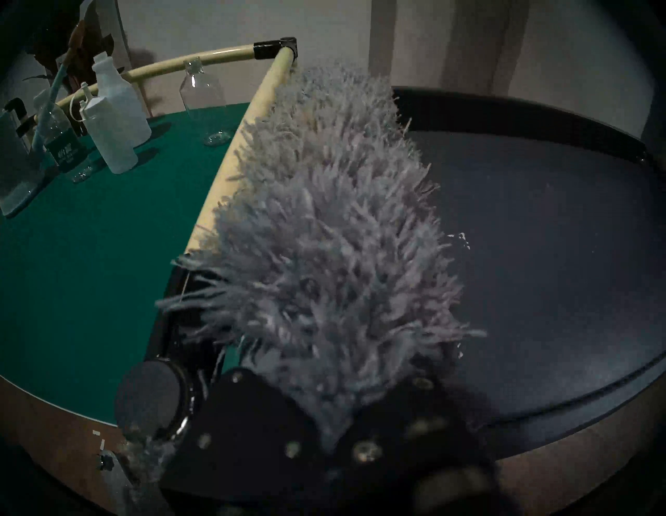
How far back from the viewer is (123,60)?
3.412ft

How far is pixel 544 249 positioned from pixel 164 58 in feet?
5.950

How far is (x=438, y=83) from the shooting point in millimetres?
1372

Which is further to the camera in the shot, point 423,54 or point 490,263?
point 423,54

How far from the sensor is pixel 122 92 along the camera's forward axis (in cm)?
35.8

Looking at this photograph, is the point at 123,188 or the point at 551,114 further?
the point at 123,188

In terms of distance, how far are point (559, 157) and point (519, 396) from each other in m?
0.352

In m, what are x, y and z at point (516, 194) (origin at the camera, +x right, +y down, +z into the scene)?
(0.206, -0.069, 0.256)

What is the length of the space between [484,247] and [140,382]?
24.9 centimetres

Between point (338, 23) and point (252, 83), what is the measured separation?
22.30 inches

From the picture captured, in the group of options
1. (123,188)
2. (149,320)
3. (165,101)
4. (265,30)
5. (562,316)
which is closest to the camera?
(562,316)

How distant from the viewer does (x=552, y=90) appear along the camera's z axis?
1.036 metres

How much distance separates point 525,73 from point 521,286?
1616 millimetres

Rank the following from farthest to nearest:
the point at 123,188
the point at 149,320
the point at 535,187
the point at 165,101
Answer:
the point at 165,101 → the point at 123,188 → the point at 535,187 → the point at 149,320

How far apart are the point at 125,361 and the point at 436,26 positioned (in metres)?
1.784

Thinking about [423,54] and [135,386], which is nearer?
[135,386]

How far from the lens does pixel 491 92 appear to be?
1.372 meters

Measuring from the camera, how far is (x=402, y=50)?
4.032 feet

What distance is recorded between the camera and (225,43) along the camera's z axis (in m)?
1.136

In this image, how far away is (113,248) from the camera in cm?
27.9

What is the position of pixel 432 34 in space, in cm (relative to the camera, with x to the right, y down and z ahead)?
(56.0, -120.8, 115.4)

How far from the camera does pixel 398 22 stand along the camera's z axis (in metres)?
1.113

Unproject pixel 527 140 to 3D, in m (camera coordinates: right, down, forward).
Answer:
(0.294, -0.173, 0.327)
